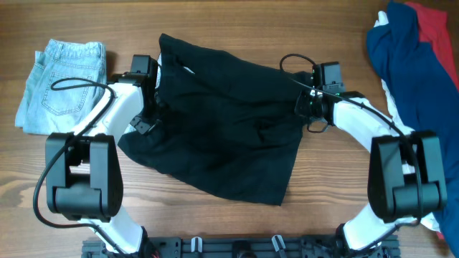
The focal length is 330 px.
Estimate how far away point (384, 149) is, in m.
0.470
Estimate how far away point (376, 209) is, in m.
0.503
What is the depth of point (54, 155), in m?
0.459
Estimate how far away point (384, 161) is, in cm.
46.9
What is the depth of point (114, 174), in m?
0.479
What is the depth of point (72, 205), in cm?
46.8
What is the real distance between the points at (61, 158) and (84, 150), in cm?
3.7
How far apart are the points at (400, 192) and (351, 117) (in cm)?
18.1
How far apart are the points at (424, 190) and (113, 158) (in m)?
0.450
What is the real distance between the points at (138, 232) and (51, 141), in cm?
29.5
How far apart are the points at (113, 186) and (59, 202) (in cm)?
7.7
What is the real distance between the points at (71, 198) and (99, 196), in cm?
4.0
